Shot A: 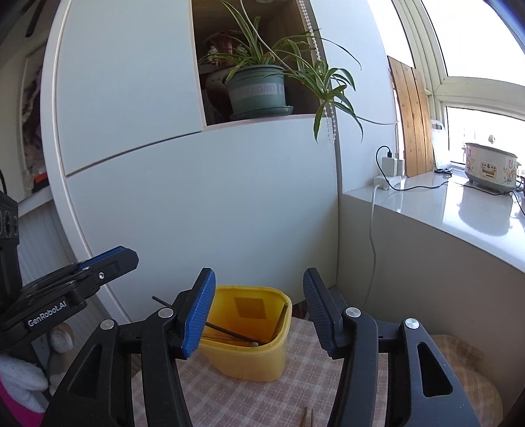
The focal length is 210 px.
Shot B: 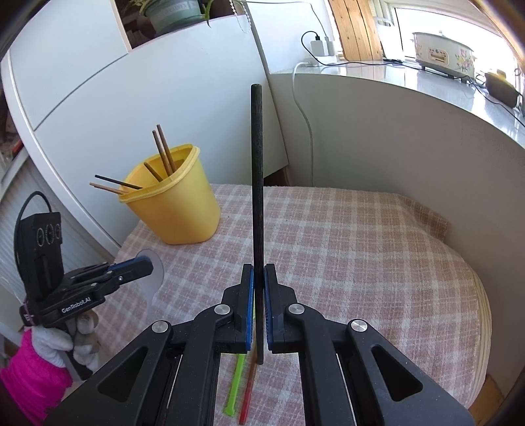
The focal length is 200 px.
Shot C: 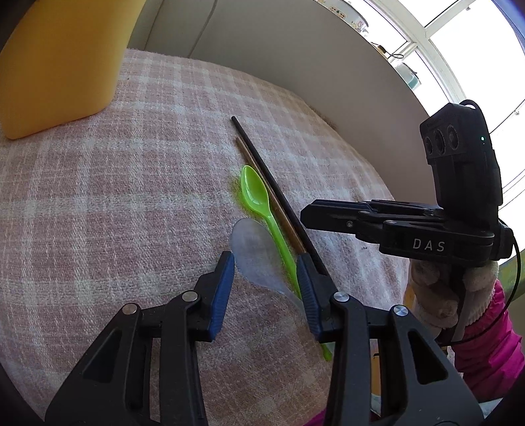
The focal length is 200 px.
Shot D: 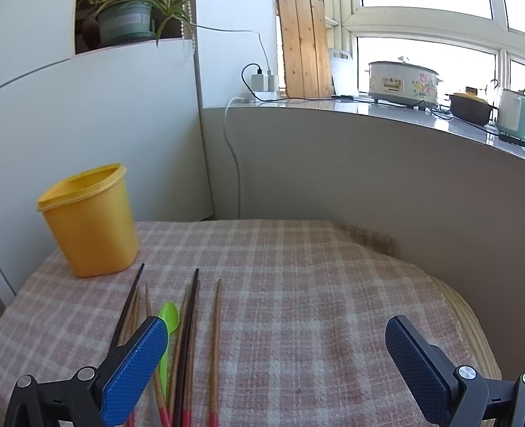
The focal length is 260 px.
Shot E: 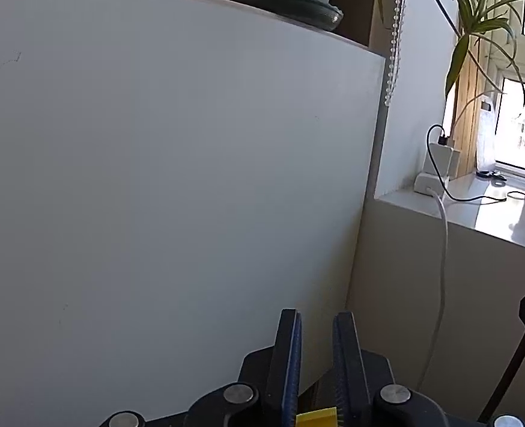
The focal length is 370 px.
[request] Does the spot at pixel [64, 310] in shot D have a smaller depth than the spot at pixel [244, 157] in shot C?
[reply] No
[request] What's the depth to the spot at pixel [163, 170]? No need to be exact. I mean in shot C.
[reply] 0.13 metres
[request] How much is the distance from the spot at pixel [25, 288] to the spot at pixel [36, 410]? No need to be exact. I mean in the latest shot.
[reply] 0.10 metres
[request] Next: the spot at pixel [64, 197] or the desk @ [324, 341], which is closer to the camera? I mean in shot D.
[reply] The desk @ [324, 341]
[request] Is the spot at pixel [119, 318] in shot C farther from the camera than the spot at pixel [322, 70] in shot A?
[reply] No
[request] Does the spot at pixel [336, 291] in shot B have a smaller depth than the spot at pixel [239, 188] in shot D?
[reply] Yes
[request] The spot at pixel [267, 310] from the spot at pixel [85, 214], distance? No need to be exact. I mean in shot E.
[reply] 0.25 metres
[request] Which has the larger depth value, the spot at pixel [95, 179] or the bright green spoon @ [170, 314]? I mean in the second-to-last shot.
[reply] The spot at pixel [95, 179]
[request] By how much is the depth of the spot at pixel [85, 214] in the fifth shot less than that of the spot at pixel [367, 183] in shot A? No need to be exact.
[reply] 0.33 metres
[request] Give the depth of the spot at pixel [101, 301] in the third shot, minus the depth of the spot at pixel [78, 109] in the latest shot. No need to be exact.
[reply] -0.13 metres
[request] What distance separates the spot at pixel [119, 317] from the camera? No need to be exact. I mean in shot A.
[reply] 0.39 metres
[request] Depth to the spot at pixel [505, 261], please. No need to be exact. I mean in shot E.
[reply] 0.39 metres
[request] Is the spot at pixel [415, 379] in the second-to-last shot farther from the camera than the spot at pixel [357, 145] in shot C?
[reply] No
